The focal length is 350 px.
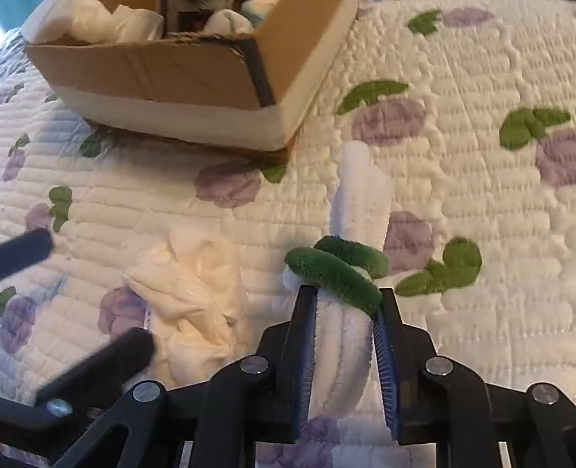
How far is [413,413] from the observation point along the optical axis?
6.6cm

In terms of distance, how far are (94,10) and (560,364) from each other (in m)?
0.365

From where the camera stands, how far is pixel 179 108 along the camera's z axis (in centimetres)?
19.5

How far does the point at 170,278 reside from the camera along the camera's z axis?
15.8 centimetres

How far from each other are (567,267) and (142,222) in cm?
25.0

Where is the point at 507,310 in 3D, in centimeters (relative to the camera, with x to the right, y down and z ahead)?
(9.1, 3.5, 12.7)

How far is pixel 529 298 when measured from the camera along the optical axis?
125mm

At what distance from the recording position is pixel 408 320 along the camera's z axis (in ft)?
0.490

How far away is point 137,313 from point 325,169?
147 millimetres

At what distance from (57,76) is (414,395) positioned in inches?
11.17

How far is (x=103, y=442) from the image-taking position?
5.5 cm

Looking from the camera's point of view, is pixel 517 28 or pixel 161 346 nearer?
pixel 161 346

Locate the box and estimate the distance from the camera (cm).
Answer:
[208, 50], 14.3 cm

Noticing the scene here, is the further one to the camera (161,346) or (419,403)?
(161,346)

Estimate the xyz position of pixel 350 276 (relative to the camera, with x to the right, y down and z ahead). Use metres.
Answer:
(0.019, 0.013, 0.105)

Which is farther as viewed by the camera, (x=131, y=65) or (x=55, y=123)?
(x=55, y=123)

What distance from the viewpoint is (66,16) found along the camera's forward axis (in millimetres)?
198

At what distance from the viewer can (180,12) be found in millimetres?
200

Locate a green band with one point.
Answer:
[341,268]
